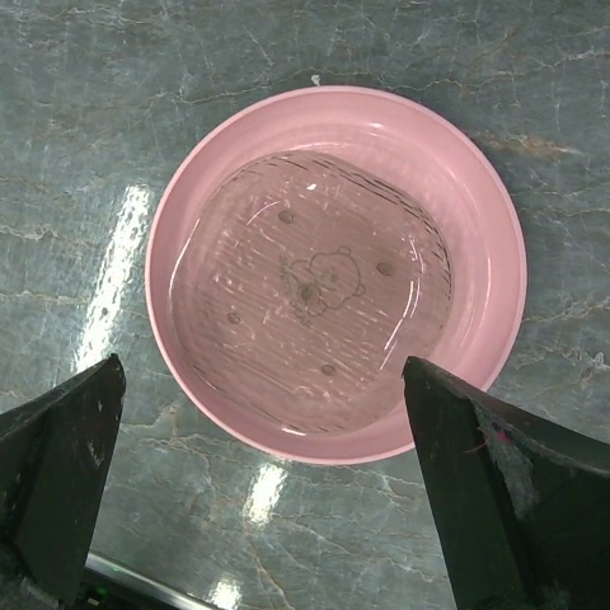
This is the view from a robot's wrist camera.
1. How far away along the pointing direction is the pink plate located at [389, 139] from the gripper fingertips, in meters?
0.159 meters or so.
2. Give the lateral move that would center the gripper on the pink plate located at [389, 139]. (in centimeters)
Just about 6.7 centimeters right.
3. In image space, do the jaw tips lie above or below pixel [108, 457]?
The jaw tips appear above pixel [108, 457] in the picture.
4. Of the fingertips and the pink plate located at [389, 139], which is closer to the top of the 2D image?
The pink plate located at [389, 139] is nearer the top of the 2D image than the fingertips.
